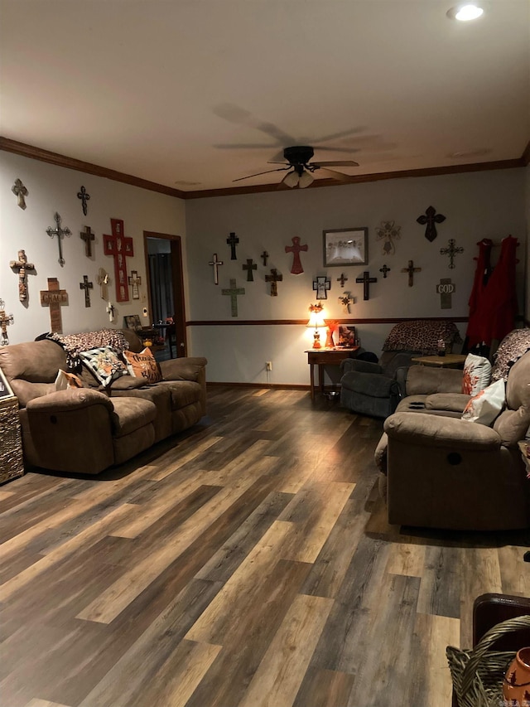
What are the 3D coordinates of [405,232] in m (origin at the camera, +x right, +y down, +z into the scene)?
(1.64, -1.41, 6.31)

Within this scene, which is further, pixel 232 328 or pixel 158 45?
pixel 232 328

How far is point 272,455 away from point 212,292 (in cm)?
340

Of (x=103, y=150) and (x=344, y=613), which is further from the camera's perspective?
(x=103, y=150)

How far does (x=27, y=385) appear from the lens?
164 inches

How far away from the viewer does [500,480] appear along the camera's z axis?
2781 mm

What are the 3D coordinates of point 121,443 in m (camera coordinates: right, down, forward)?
(-1.09, 0.68, 4.10)

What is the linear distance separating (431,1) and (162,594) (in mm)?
2876

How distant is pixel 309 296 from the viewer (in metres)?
6.79

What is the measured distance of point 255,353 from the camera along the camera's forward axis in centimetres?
712

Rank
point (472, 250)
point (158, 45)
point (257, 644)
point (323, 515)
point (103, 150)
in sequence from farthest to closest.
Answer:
point (472, 250)
point (103, 150)
point (323, 515)
point (158, 45)
point (257, 644)

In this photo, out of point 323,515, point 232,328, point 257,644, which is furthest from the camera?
point 232,328

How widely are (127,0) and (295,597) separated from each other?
2668mm

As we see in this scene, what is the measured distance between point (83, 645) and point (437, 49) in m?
3.28

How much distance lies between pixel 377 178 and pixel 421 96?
2.74m

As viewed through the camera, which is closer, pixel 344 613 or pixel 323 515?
pixel 344 613

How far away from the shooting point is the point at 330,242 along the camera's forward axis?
6609mm

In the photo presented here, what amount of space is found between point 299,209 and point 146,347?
104 inches

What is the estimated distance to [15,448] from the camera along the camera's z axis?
4.00m

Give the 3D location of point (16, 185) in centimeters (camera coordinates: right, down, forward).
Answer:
(-207, -140, 452)

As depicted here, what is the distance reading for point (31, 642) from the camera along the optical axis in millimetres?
2135

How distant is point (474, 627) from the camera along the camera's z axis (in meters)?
1.33

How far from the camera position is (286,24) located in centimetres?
253
